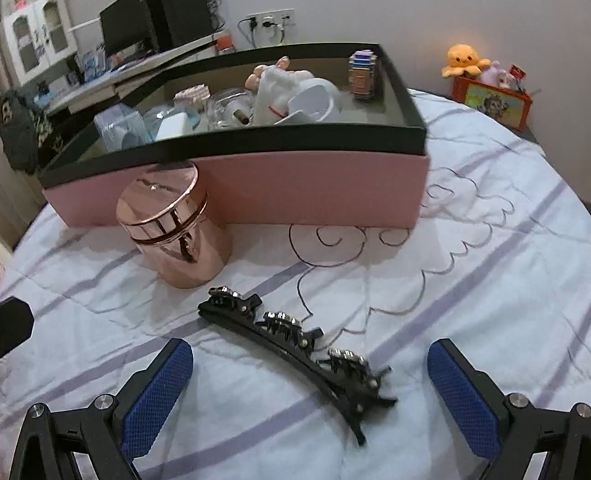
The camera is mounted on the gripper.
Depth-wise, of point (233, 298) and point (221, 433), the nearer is point (221, 433).
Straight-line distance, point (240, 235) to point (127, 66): 1.45 metres.
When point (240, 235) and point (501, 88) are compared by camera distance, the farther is point (501, 88).
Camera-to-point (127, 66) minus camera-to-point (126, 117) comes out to 0.82 metres.
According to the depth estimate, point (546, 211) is 0.14 metres from the camera.
